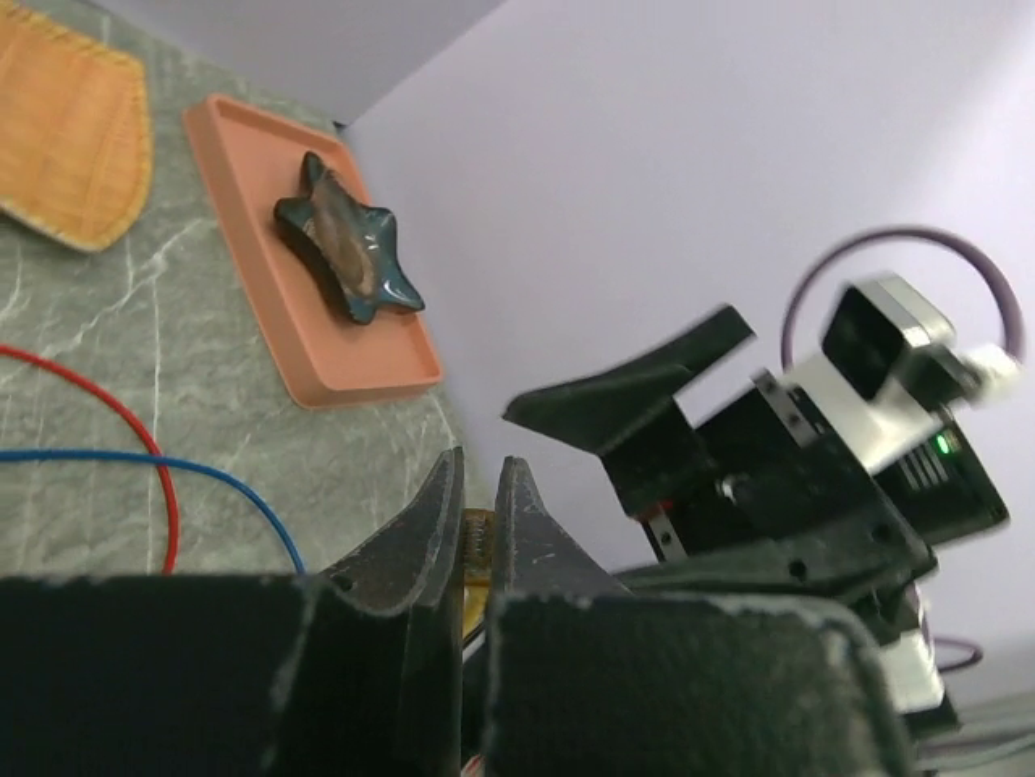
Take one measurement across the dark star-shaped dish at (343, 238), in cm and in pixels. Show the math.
Actual size ≈ 17.3 cm
Opposite edges: (301, 174), (394, 304)
Apparent size = √((394 − 301)² + (304 − 174)²) = 160 px
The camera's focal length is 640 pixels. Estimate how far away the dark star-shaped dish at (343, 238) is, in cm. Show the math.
Distance = focal length × actual size / apparent size = 640 × 17.3 / 160 = 69.2 cm
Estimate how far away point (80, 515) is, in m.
0.40
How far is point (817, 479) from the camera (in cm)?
26.1
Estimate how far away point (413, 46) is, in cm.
83.2
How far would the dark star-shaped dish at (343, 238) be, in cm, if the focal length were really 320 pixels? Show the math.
Distance = focal length × actual size / apparent size = 320 × 17.3 / 160 = 34.6 cm
